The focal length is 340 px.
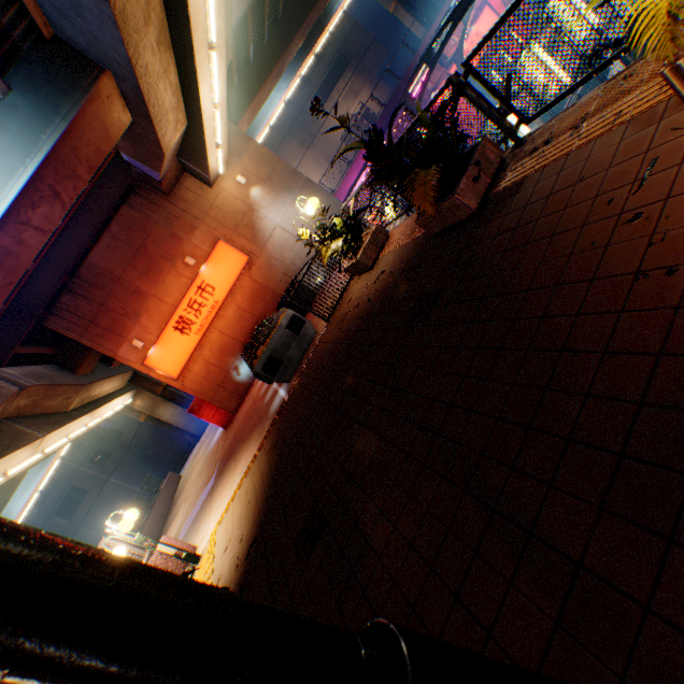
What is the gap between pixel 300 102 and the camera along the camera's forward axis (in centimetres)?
4272

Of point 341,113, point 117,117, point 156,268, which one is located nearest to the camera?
point 117,117

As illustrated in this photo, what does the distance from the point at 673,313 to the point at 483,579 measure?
186cm

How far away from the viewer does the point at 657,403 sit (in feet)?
5.74

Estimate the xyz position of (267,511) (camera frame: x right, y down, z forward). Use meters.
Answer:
(-1.29, 2.92, 5.92)

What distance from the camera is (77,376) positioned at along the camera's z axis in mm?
17388

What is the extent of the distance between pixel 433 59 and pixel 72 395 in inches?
937

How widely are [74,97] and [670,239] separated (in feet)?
38.1

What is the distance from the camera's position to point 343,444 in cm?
466

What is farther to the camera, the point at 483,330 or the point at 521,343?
the point at 483,330

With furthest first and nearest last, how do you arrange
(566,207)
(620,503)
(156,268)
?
(156,268) > (566,207) > (620,503)

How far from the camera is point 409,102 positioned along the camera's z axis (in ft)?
64.6

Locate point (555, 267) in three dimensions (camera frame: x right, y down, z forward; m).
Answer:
(1.78, -0.62, 2.88)

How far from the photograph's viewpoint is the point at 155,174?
13759mm

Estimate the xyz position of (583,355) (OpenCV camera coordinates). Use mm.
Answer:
(1571, 89, 2246)

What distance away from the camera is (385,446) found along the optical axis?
3731mm

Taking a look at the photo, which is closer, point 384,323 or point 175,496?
point 384,323

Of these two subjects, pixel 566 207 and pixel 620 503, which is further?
pixel 566 207

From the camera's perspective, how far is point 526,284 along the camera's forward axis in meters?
3.09

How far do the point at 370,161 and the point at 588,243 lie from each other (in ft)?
10.7

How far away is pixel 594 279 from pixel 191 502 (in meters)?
16.1

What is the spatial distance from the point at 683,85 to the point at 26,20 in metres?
12.0

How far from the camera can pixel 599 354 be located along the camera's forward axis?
2.15 m
